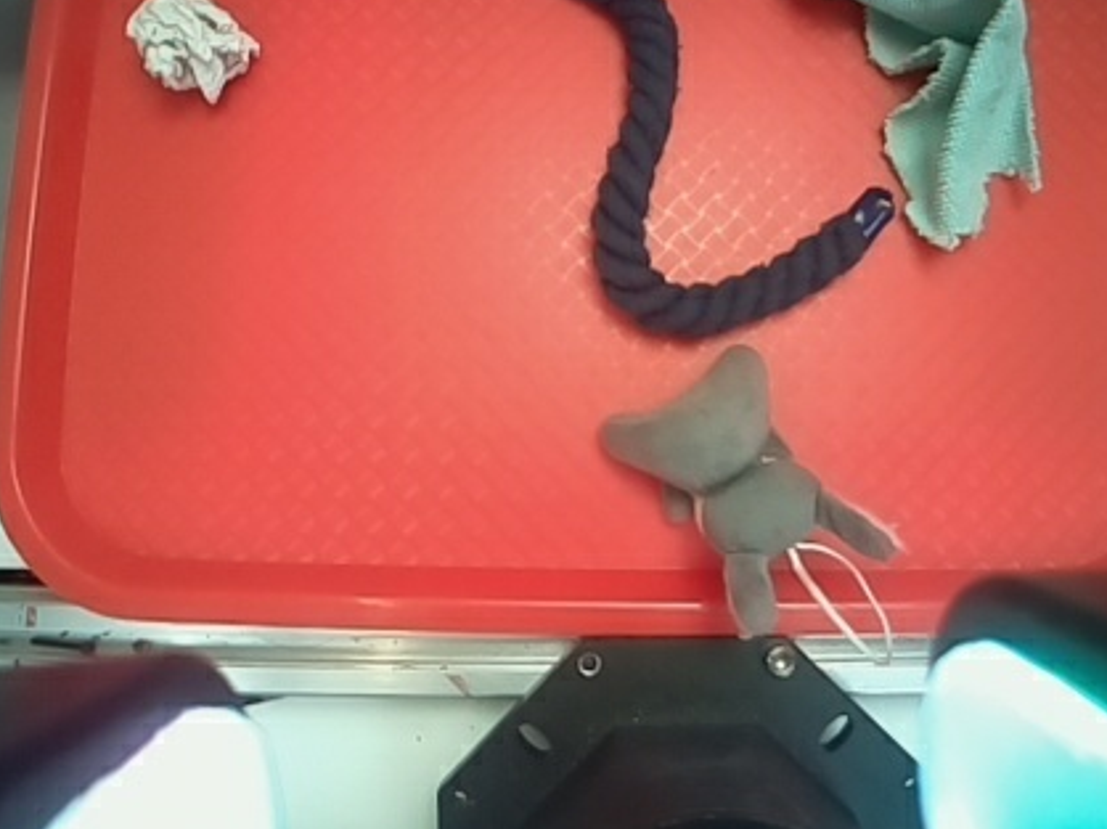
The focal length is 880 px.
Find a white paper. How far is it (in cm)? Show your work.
Position in the image: (194, 35)
Edge pixels: (144, 0), (227, 83)
Size in the image = √((227 - 144)² + (83 - 0)²) = 117 px
True size ≈ 3.9 cm
Distance = focal length × true size / size in the image = 880 × 3.9 / 117 = 29.3 cm
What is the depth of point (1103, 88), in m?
0.308
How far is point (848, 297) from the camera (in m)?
0.296
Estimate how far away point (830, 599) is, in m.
0.274
